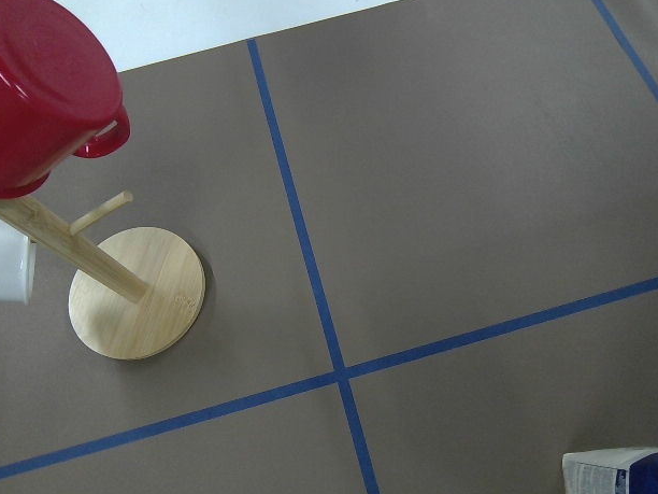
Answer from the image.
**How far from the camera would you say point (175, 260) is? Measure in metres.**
~0.469 m

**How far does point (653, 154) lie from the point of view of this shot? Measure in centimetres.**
~48.6 cm

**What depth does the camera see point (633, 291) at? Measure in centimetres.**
~43.8 cm

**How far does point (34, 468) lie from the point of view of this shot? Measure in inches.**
~16.6 in

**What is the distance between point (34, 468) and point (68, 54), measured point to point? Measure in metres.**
~0.364 m

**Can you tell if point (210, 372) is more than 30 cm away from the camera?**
Yes

